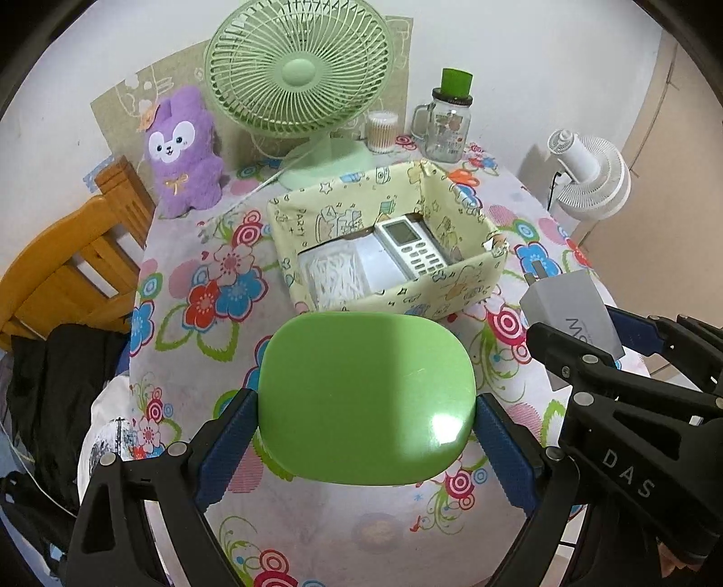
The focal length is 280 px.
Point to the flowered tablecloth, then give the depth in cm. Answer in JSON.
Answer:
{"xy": [190, 271], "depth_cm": 33.3}

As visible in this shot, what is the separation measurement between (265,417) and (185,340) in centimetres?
25.3

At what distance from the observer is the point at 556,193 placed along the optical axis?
0.599m

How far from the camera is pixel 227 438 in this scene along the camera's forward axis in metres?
0.079

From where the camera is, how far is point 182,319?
298 millimetres

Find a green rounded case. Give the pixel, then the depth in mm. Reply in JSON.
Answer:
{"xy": [366, 398], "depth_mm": 103}

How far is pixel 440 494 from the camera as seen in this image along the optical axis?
212 mm

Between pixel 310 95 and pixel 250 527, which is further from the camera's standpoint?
pixel 310 95

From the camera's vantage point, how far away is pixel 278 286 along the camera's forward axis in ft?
1.044

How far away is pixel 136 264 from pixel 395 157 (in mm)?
647

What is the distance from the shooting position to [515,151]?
0.630 meters

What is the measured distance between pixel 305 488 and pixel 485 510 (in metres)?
0.175

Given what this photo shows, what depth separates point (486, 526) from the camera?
0.192 meters

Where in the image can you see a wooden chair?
(68, 262)

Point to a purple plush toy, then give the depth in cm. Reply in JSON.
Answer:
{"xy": [181, 154], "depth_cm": 30.6}

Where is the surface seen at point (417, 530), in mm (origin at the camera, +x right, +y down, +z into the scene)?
(49, 198, 196)

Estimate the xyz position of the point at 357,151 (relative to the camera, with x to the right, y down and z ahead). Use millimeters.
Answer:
(-13, -291, 430)

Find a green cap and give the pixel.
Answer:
(456, 83)

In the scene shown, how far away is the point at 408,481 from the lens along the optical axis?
0.095m

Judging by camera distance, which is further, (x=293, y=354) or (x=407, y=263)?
(x=407, y=263)

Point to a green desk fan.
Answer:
(298,77)

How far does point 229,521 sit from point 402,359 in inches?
9.93
